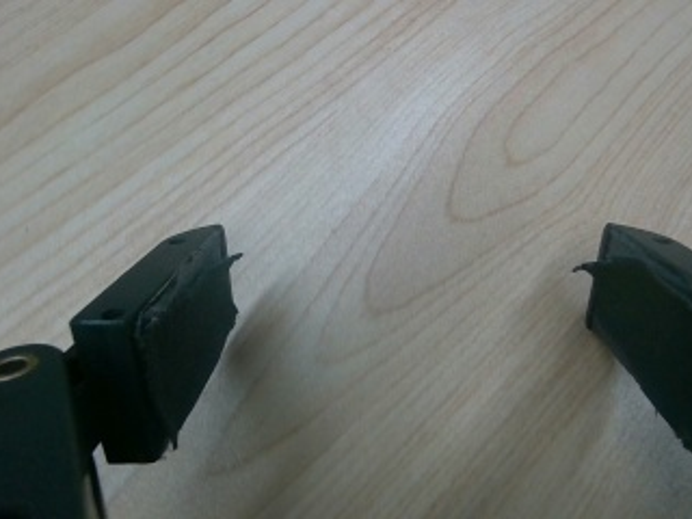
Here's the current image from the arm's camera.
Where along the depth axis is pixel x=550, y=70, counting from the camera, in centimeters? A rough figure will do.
14 cm
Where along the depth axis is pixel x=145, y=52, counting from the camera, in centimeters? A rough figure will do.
15 cm
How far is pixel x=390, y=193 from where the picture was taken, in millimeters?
127 mm
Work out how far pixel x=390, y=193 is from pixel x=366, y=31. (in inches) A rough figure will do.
2 in
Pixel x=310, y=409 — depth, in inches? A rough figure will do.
4 in
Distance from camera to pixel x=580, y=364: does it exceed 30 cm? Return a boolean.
false
